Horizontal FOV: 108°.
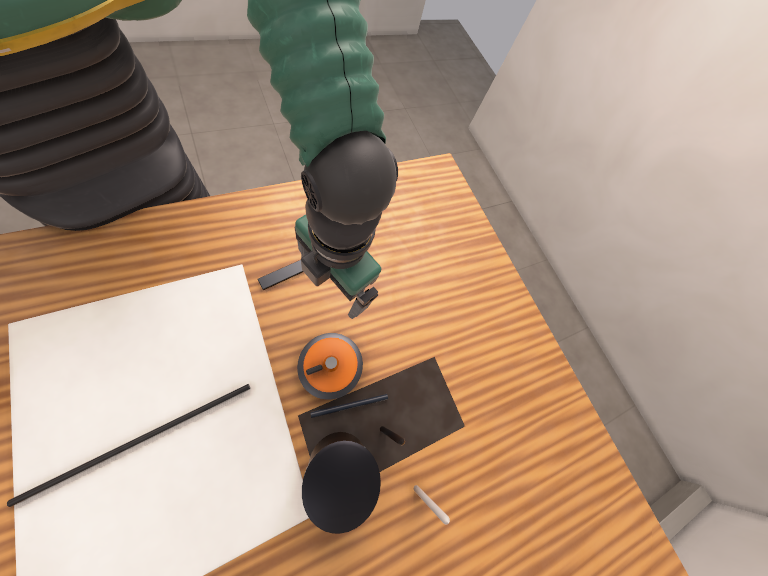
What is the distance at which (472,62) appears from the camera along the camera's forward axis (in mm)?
2313

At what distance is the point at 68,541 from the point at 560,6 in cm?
223.9

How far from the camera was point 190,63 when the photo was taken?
1739 millimetres

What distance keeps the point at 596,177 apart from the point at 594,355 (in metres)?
0.947

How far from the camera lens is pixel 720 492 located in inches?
50.18

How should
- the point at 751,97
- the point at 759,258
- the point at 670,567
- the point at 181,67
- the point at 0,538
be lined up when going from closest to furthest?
the point at 0,538 < the point at 670,567 < the point at 751,97 < the point at 759,258 < the point at 181,67

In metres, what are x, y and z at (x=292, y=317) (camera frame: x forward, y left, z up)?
(0.549, 0.179, -0.058)

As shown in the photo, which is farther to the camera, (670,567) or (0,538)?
(670,567)

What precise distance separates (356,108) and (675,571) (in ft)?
3.014

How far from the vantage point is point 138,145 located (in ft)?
1.770

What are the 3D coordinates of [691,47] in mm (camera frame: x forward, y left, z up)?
(967, -1059, 828)

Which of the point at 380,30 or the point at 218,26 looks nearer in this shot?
the point at 218,26

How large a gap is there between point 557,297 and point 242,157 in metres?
1.984

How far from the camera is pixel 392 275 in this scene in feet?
2.040

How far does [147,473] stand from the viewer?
425mm

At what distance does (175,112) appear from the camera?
5.231 ft

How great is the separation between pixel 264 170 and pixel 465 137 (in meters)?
1.372

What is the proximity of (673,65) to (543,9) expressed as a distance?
0.689m

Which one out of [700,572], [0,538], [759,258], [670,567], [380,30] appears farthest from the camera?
[380,30]

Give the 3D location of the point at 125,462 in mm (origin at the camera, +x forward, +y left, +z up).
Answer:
(425, 391, -264)

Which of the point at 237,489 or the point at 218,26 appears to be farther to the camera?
the point at 218,26

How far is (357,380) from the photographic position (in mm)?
521

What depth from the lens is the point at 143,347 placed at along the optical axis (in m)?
0.481
